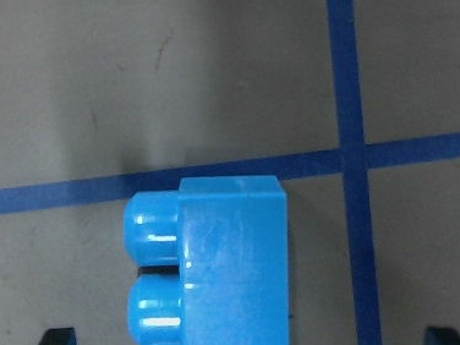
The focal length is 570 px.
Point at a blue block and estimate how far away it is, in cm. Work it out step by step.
Location: (211, 319)
Opposite edges: (129, 303), (288, 299)
Span in pixels = √((288 − 129)² + (303 − 299)²) = 159 px
Actual span ≈ 5.8 cm
Distance = focal length × actual span ÷ span in pixels = 570 × 5.8 ÷ 159 = 20.8 cm
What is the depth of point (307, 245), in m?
0.23
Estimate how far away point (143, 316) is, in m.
0.20
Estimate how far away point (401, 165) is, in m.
0.22
